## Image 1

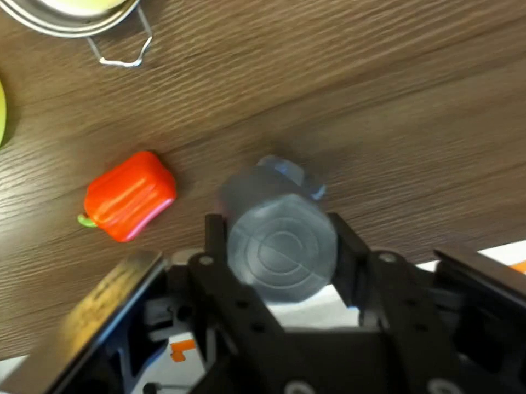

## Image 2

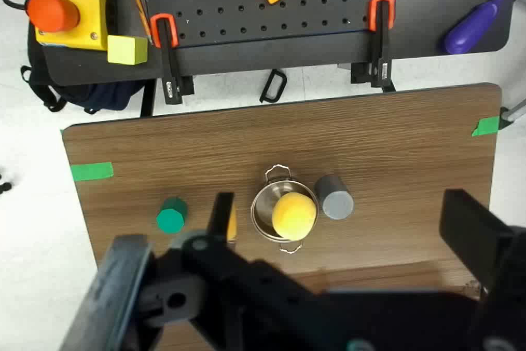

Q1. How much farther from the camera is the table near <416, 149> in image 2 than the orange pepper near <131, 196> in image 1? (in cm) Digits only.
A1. 32.9

